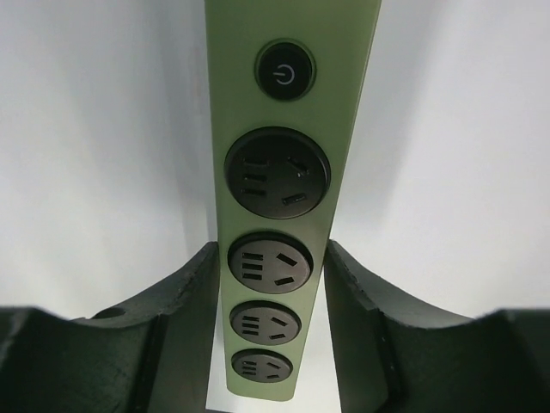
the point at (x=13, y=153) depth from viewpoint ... 14.7 centimetres
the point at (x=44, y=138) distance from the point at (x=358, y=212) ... 13.8 centimetres
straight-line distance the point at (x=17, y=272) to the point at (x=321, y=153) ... 20.1 centimetres
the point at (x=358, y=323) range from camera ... 8.3 centimetres
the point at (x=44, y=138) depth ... 14.1 centimetres
